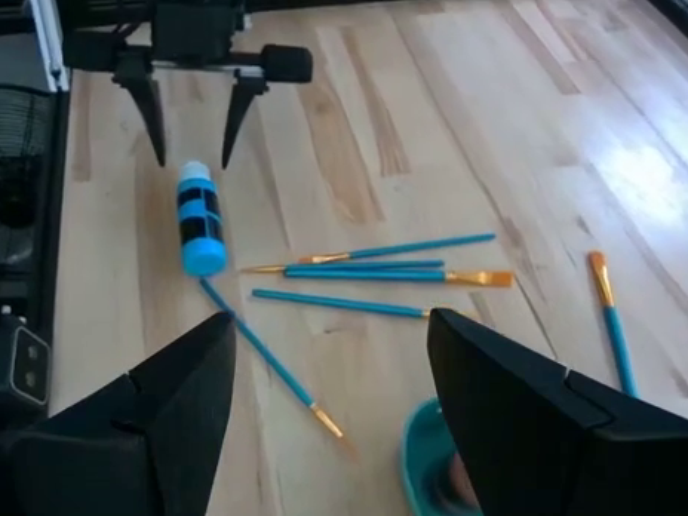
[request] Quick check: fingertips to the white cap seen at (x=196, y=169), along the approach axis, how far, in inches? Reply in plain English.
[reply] The forward distance from the fingertips along the gripper's axis to the white cap seen at (x=196, y=169) is 12.0 in.
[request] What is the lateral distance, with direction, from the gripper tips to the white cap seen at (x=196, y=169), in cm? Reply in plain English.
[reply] The side offset from the fingertips to the white cap seen at (x=196, y=169) works out to 9.5 cm to the left.
